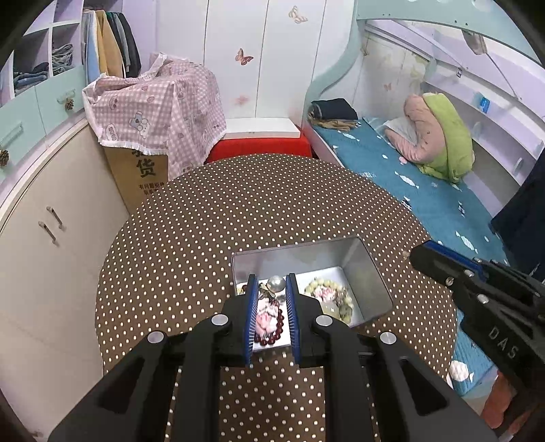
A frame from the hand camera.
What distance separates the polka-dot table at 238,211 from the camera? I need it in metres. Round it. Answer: About 0.33 m.
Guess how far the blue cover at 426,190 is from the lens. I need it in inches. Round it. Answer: About 38 in.
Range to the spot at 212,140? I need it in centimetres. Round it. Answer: About 116 cm.
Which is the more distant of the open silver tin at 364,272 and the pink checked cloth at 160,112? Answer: The pink checked cloth.
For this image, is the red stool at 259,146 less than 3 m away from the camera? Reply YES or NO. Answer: YES.
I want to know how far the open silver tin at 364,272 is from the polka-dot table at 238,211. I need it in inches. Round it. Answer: About 8 in.
